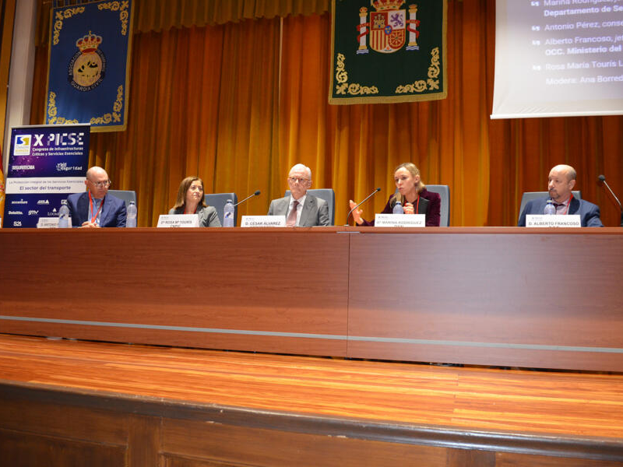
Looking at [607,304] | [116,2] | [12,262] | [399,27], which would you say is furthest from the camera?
[116,2]

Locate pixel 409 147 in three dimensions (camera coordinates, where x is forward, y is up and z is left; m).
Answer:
(4.16, 0.71, -0.81)

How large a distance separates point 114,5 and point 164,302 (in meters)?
3.70

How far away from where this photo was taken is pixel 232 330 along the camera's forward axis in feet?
6.97

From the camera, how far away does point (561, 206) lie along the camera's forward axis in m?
2.80

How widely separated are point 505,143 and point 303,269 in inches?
101

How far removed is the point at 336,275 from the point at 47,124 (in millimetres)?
3742

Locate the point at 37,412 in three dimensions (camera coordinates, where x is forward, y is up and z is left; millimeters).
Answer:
(1356, -473, 724)

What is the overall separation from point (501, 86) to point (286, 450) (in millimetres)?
2823

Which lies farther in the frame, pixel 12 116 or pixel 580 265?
pixel 12 116

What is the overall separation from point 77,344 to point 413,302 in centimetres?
150

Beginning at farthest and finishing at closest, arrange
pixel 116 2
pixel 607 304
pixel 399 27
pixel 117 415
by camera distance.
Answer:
pixel 116 2, pixel 399 27, pixel 607 304, pixel 117 415

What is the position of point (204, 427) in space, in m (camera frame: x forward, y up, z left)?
(1.20, -0.46, 0.25)

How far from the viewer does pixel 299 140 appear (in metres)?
4.44

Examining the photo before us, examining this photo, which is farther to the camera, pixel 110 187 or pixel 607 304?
pixel 110 187

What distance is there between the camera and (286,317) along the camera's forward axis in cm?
206

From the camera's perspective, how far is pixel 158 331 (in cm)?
222

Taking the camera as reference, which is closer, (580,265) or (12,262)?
(580,265)

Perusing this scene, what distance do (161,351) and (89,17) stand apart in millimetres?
3979

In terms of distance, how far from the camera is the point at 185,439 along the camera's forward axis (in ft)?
3.96

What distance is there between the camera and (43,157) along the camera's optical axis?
437cm

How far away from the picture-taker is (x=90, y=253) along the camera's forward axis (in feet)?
7.76

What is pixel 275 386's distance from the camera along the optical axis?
1517 mm
